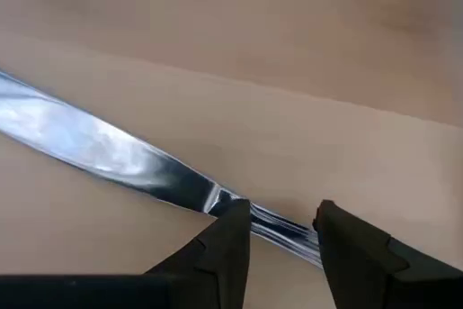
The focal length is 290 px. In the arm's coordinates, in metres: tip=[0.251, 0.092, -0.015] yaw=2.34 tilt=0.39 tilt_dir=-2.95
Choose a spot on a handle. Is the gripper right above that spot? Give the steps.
Handle: pixel (273, 228)
Going straight down, the gripper lands at: (280, 215)
Gap right in the picture ≈ -0.003 m
Gap up in the picture ≈ -0.005 m
Picture right, in the arm's axes = (cos(yaw), sin(yaw)) = (cos(2.34), sin(2.34)) = (-0.696, 0.718)
Picture up, in the arm's axes = (-sin(yaw), cos(yaw)) = (-0.718, -0.696)
Move = gap right * picture right + gap up * picture up = -0.003 * (-0.696, 0.718) + (-0.005) * (-0.718, -0.696) = (0.006, 0.001) m
Target = tip + move = (0.251, 0.092) + (0.006, 0.001) = (0.257, 0.093) m
Distance to move = sqrt(0.006^2 + 0.001^2) = 0.006 m
Lined up (within 0.02 m)? 0.006 < 0.02, so yes
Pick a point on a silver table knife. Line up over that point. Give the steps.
Silver table knife: pixel (99, 149)
Going straight down, the gripper lands at: (280, 215)
Gap right in the picture ≈ -0.063 m
Gap up in the picture ≈ 0.024 m
Picture right, in the arm's axes = (cos(yaw), sin(yaw)) = (cos(2.34), sin(2.34)) = (-0.696, 0.718)
Picture up, in the arm's axes = (-sin(yaw), cos(yaw)) = (-0.718, -0.696)
Move = gap right * picture right + gap up * picture up = -0.063 * (-0.696, 0.718) + 0.024 * (-0.718, -0.696) = (0.027, -0.062) m
Target = tip + move = (0.251, 0.092) + (0.027, -0.062) = (0.278, 0.030) m
Distance to move = sqrt(0.027^2 + (-0.062)^2) = 0.068 m
Already lined up (within 0.02 m)? 0.068 >= 0.02, so no
